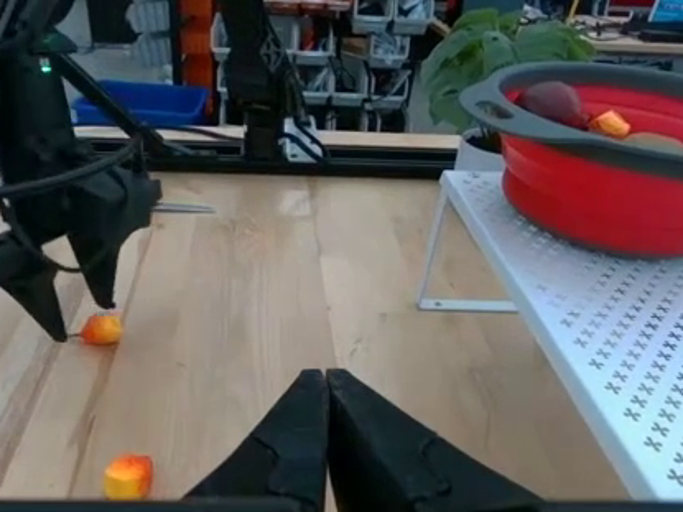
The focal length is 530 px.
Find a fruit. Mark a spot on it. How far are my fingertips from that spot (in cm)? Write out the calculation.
Where the fingertips would meet: at (322, 387), depth ≈ 10.9 cm
Fruit: at (548, 99), depth ≈ 36.4 cm
Forward = object depth − fingertip depth = 36.4 − 10.9 = 25.5 cm
Right of the fingertips ≈ 18.2 cm
Down from the fingertips ≈ -15.6 cm
Straight-line distance = √(forward² + right² + down²) = √(25.5² + 18.2² + (-15.6)²) = 35.0 cm
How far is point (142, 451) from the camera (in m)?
0.368
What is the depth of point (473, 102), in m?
0.327
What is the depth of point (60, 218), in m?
0.363
